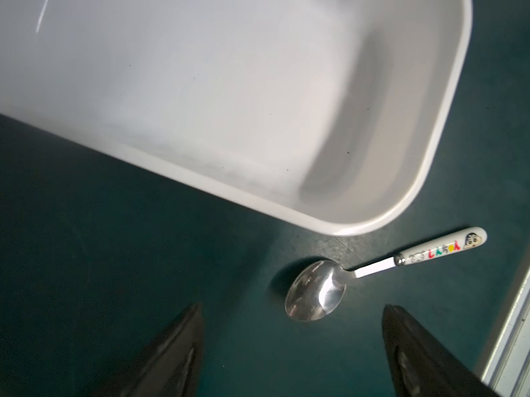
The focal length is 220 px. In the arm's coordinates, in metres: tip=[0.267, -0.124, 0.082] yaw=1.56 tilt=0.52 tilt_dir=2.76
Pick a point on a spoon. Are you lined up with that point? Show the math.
Spoon: at (318, 288)
Spot straight below the gripper: (277, 267)
Error right in the image ≈ 0.025 m
Error up in the image ≈ -0.010 m
Image right, in the arm's axes = (cos(yaw), sin(yaw)) = (cos(1.56), sin(1.56)) = (0.011, 1.000)
Image up, in the arm's axes = (-sin(yaw), cos(yaw)) = (-1.000, 0.011)
Move = error right × image right + error up × image up = 0.025 × (0.011, 1.000) + (-0.010) × (-1.000, 0.011) = (0.010, 0.025) m
Target = tip + move = (0.267, -0.124) + (0.010, 0.025) = (0.277, -0.099) m
Distance to move = √(0.010² + 0.025²) = 0.027 m
Lined up (within 0.02 m)? 0.027 ≥ 0.02, so no
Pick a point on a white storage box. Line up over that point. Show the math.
White storage box: at (283, 104)
Spot straight below the gripper: (277, 267)
Error right in the image ≈ 0.004 m
Error up in the image ≈ 0.111 m
Image right, in the arm's axes = (cos(yaw), sin(yaw)) = (cos(1.56), sin(1.56)) = (0.011, 1.000)
Image up, in the arm's axes = (-sin(yaw), cos(yaw)) = (-1.000, 0.011)
Move = error right × image right + error up × image up = 0.004 × (0.011, 1.000) + 0.111 × (-1.000, 0.011) = (-0.111, 0.005) m
Target = tip + move = (0.267, -0.124) + (-0.111, 0.005) = (0.156, -0.119) m
Distance to move = √((-0.111)² + 0.005²) = 0.111 m
Lined up before the move (within 0.02 m)? 0.111 ≥ 0.02, so no
